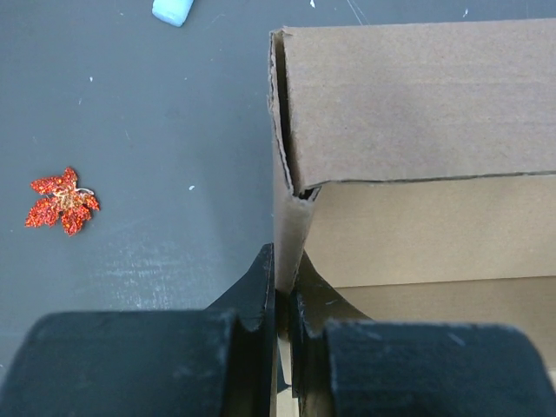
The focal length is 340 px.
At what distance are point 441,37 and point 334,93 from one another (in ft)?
0.124

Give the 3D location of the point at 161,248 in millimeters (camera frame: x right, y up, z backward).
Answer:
(-85, -28, -238)

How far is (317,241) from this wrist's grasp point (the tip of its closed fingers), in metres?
0.040

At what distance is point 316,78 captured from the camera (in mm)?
86

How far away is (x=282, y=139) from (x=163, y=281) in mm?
188

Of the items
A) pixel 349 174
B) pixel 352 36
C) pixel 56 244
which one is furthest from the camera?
pixel 56 244

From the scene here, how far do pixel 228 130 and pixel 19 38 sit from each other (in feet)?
0.536

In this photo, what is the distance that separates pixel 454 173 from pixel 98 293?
0.798 ft

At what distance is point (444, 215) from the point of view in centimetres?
17.5

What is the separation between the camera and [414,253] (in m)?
0.199

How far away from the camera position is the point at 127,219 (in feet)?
0.781

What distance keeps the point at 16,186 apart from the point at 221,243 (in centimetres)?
15.1

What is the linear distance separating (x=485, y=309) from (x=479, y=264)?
34 mm

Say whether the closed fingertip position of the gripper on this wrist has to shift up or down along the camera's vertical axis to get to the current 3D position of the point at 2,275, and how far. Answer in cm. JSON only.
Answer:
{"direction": "down", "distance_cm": 2.8}

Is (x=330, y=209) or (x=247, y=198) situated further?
(x=247, y=198)

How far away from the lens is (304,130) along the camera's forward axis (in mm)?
76

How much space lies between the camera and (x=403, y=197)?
0.163 metres

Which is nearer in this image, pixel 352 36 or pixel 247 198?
pixel 352 36

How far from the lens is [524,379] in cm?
3.0

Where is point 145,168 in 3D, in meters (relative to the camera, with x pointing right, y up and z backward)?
(-0.097, 0.029, -0.239)

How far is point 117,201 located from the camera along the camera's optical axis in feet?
0.781

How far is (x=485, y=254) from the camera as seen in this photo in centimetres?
20.4

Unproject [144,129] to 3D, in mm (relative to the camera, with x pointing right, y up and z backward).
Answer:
(-98, 56, -240)

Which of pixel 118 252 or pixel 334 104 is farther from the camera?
pixel 118 252

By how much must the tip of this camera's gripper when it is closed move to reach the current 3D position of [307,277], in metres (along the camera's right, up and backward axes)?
(0.007, -0.002, 0.046)

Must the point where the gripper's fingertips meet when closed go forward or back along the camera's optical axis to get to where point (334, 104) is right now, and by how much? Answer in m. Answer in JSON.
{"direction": "back", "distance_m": 0.068}

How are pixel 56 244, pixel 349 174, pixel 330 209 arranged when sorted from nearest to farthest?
pixel 349 174
pixel 330 209
pixel 56 244
